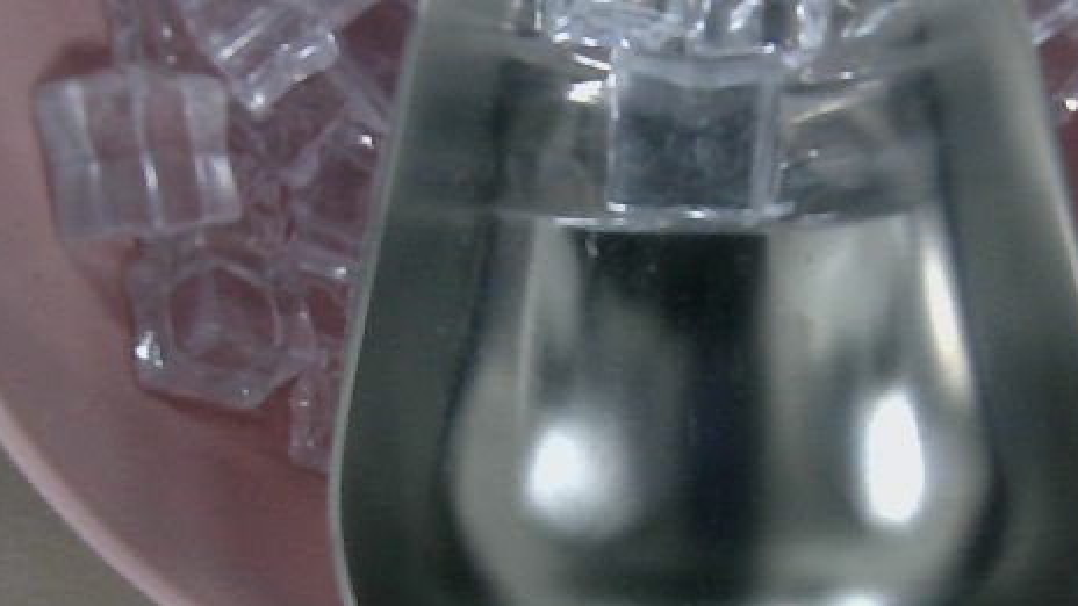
estimated width of the ice @ (135, 133) (inches) = 1
lens-to-ice @ (135, 133) distance (inches) = 7
